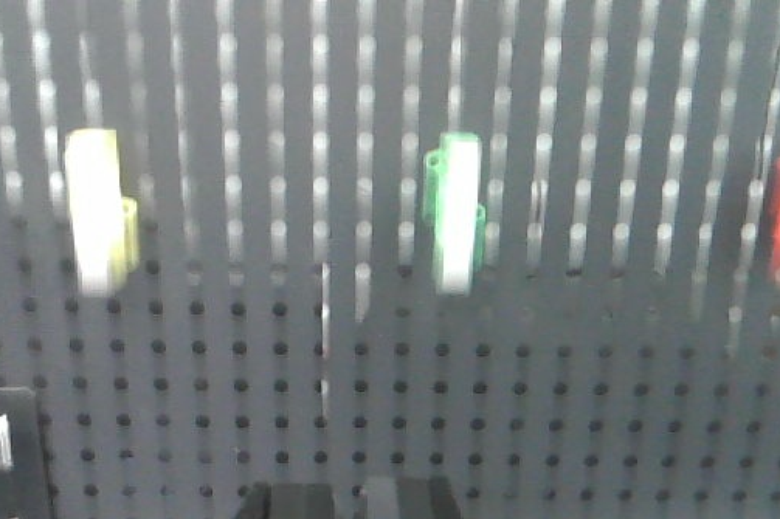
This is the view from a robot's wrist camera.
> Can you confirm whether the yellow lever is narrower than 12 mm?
No.
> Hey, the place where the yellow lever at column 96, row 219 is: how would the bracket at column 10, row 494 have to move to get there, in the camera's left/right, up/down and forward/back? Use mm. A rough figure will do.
Right: 52 mm; up: 106 mm; back: 49 mm.
